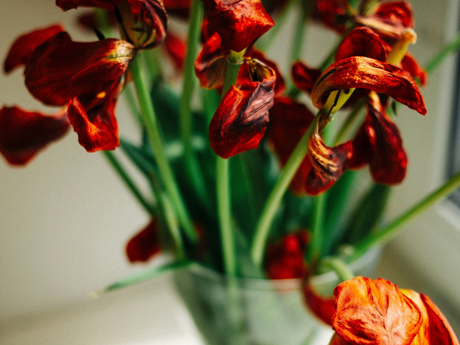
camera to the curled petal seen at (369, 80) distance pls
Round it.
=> Maybe 54 cm.
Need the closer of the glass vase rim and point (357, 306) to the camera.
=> point (357, 306)
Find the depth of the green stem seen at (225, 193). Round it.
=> About 64 cm.
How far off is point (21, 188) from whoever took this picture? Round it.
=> I'd estimate 92 cm.
